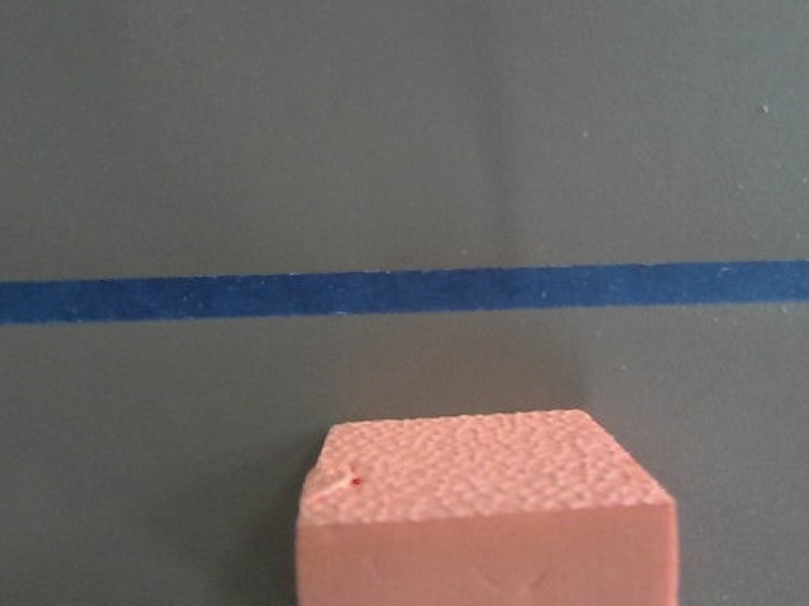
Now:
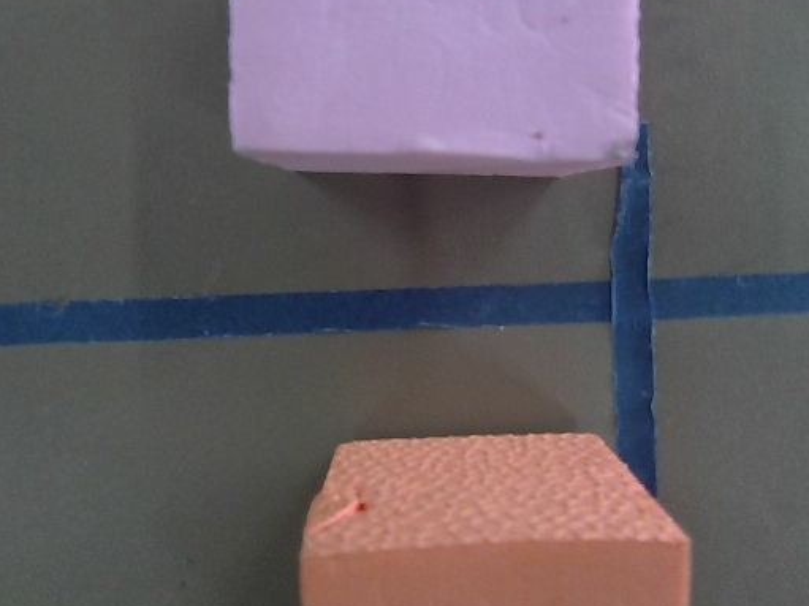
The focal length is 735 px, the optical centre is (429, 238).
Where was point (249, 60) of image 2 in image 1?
out of view
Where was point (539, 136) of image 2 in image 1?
out of view
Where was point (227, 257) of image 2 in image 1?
out of view
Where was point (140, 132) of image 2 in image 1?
out of view
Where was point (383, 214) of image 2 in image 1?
out of view
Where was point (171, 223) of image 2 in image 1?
out of view
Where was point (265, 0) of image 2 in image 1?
out of view
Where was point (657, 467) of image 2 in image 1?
out of view
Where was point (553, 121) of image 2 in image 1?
out of view
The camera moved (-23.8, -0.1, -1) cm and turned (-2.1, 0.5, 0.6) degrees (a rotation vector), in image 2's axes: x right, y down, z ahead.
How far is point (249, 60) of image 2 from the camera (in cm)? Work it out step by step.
Match in image 1: out of view, so can't triangulate
Depth by eye ≈ 11.0 cm
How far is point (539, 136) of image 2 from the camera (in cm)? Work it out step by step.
Match in image 1: out of view, so can't triangulate
Depth by eye ≈ 11.2 cm
